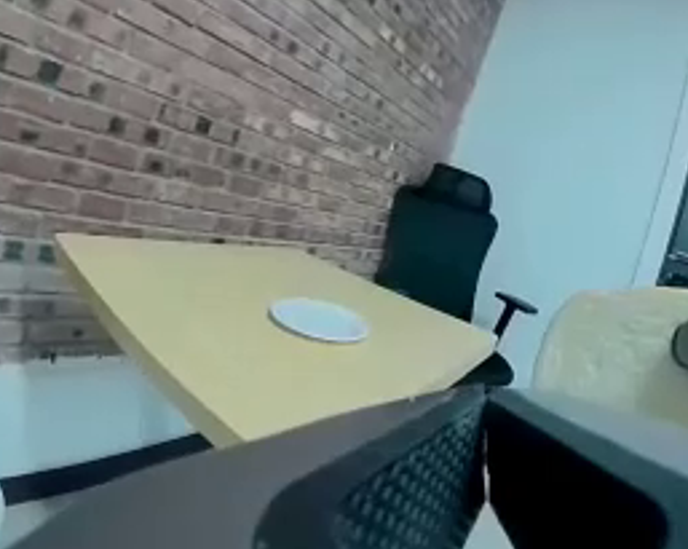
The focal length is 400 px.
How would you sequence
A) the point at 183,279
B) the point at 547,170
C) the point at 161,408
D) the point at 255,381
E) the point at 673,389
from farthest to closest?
the point at 547,170 → the point at 161,408 → the point at 183,279 → the point at 255,381 → the point at 673,389

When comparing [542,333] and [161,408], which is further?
[542,333]

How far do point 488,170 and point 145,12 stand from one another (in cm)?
165.1

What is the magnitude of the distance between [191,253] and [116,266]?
215mm

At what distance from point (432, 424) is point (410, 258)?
176.9cm

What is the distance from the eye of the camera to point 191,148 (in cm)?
105.1

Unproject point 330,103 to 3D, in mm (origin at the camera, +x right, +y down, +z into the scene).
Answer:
(-67, -571, 1316)

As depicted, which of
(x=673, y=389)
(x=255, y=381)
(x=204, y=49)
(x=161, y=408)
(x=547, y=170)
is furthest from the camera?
(x=547, y=170)

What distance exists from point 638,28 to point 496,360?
1.813 metres

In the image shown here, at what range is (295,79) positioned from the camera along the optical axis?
1178 millimetres

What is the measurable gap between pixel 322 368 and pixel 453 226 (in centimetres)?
141.8

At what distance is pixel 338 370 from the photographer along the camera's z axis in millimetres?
564

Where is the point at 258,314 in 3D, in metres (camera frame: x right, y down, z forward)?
(-0.136, 0.064, 0.679)

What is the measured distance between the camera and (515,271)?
1.860 m

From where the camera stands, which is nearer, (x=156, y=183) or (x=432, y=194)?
(x=156, y=183)

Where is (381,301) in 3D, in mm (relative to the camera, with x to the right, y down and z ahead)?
(81, 61, 925)

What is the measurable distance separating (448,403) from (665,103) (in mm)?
2077

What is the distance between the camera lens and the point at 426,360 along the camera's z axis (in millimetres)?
663

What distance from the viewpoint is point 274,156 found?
4.113ft

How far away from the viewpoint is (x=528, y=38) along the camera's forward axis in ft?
5.784

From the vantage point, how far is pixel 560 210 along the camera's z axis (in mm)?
1710

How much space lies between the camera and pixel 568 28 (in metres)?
1.622

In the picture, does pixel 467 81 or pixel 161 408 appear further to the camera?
pixel 467 81
